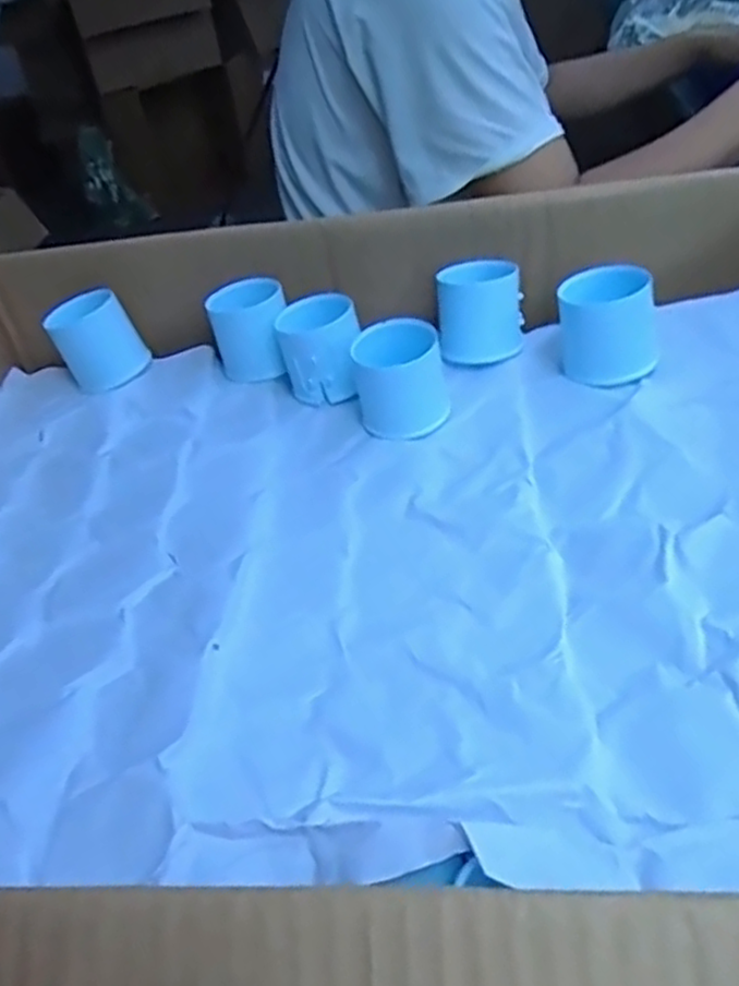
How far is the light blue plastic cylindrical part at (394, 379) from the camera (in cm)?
46.4
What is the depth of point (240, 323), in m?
0.495
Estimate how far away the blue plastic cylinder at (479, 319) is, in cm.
49.4
